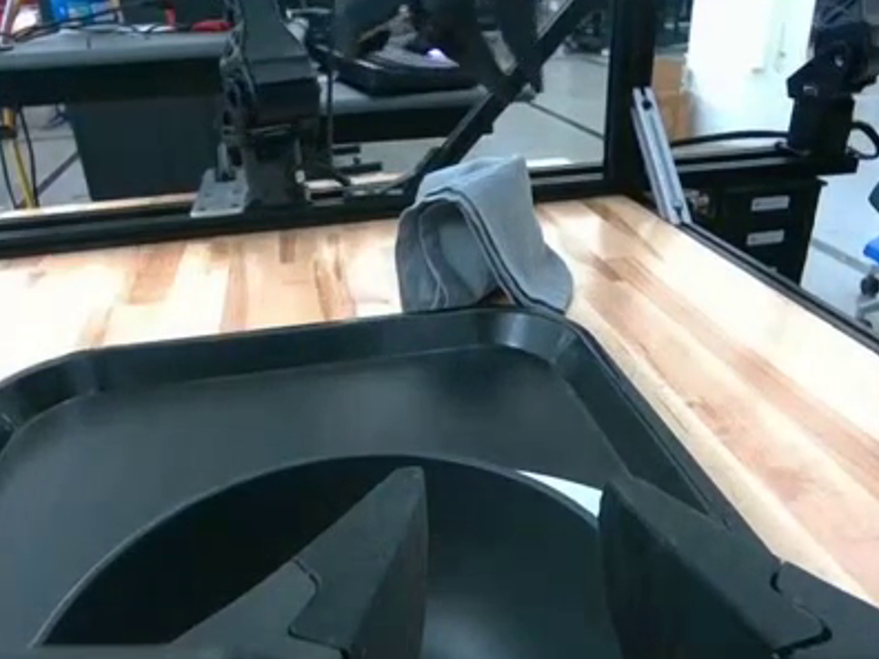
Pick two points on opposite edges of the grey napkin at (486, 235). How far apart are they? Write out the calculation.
Real span ≈ 11.0 cm
Opposite edges: (398, 235), (542, 235)
Apparent span = 542 − 398 = 144 px
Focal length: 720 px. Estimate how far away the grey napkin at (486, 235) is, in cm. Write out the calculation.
Distance from the camera = focal length × real span / apparent span = 720 × 11.0 / 144 = 55.0 cm
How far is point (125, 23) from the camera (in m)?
1.16
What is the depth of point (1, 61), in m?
0.92
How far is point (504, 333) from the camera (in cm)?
46.8
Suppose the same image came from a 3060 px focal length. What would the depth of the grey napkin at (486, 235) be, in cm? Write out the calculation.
Distance from the camera = focal length × real span / apparent span = 3060 × 11.0 / 144 = 233.8 cm
